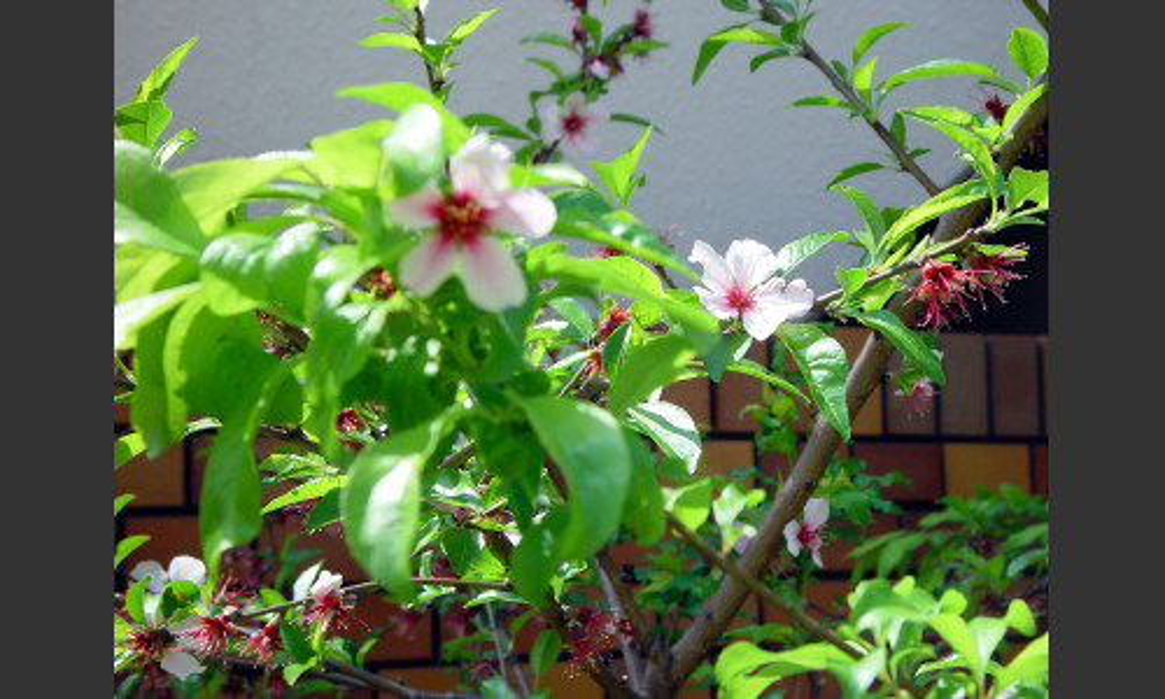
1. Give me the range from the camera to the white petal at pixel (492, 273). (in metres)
0.443 m.
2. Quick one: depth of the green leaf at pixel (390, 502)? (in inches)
16.6 in.
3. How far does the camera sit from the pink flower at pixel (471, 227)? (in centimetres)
44.6 cm.
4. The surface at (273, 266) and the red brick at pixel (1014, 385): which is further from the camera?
The red brick at pixel (1014, 385).
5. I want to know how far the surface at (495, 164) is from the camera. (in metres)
0.447 m.
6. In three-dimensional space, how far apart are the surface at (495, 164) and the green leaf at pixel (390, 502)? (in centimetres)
9.1 cm.
